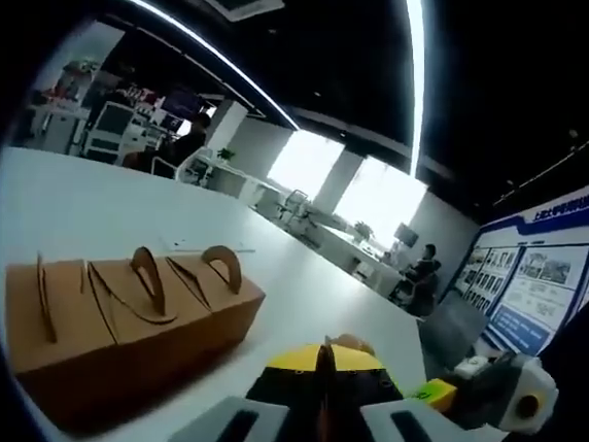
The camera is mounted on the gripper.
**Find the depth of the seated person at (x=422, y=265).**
120.4in.

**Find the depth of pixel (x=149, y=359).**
4.5in.

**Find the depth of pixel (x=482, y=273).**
94.7in.

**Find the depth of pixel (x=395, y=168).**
178.2in.

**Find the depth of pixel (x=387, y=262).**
96.4in.

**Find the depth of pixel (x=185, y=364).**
6.4in.

